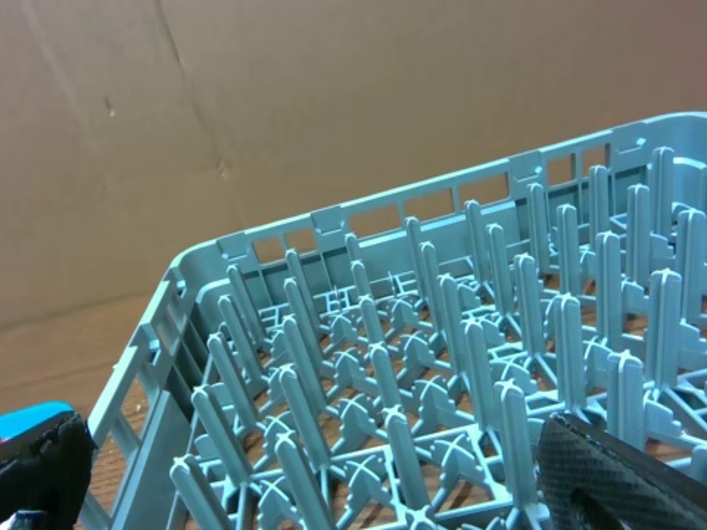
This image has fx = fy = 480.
Tell me the distance from the viewpoint to the spot at pixel 592,150. Round it.
47 centimetres

How far is the spot at pixel 566,308 from where the picture was taken? Round it.
27 centimetres

How far away does the spot at pixel 15,22 sit from the point where this was shot? Round it.
48 centimetres

In this image, which is closer: the spot at pixel 283,405 or the spot at pixel 327,167?
The spot at pixel 283,405

